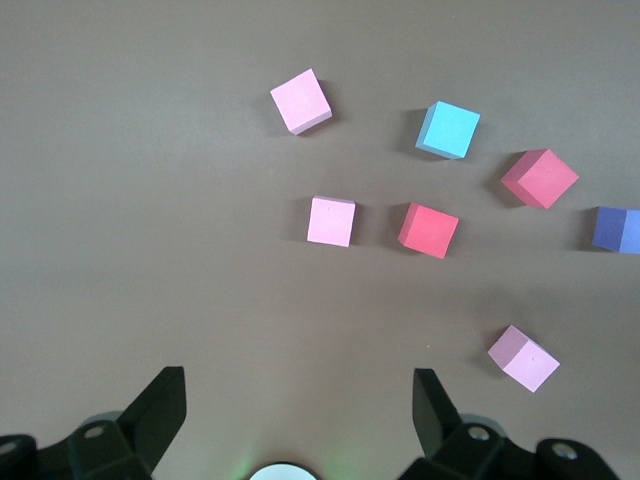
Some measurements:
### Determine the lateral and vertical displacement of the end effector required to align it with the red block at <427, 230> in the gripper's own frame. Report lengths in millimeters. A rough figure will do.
right: 156 / up: 48

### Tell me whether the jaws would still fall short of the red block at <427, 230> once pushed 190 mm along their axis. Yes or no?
yes

